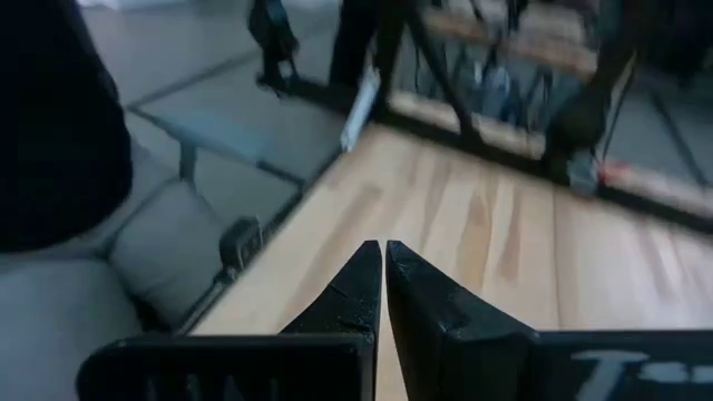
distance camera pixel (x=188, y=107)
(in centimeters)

About 234.2 centimeters

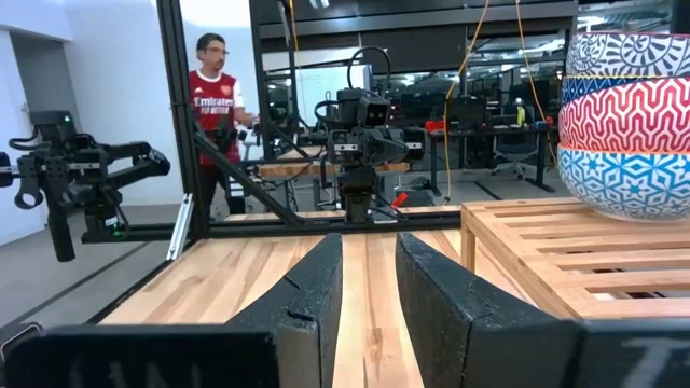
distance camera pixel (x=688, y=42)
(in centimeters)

About 21.9 centimeters

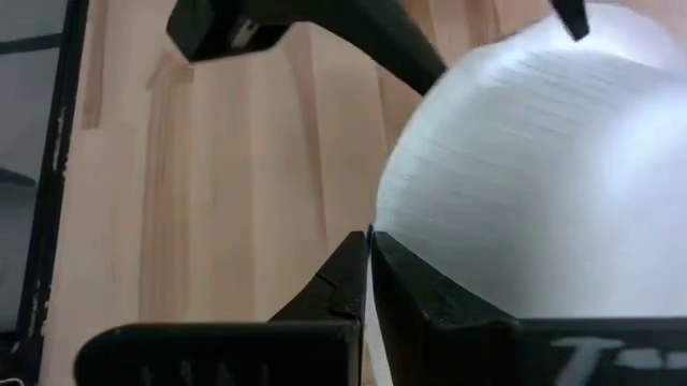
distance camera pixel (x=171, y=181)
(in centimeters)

About 24.0 centimeters

